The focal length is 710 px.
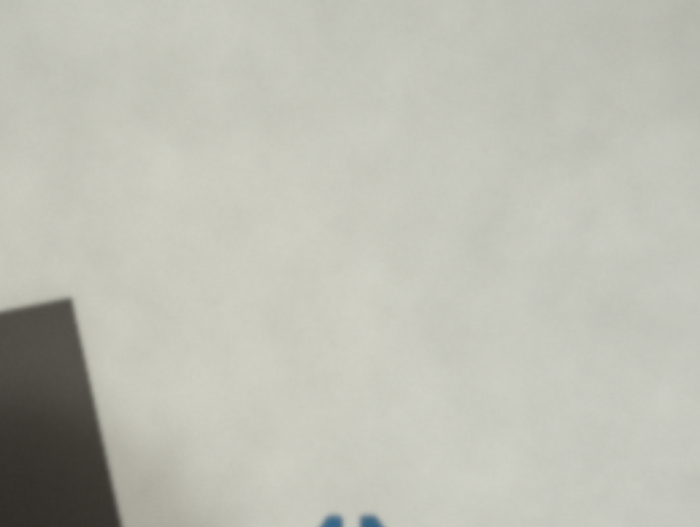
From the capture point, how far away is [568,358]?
1.027 feet

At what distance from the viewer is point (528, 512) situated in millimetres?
321

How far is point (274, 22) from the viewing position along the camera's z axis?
0.298 m

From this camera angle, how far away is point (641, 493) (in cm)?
32.0
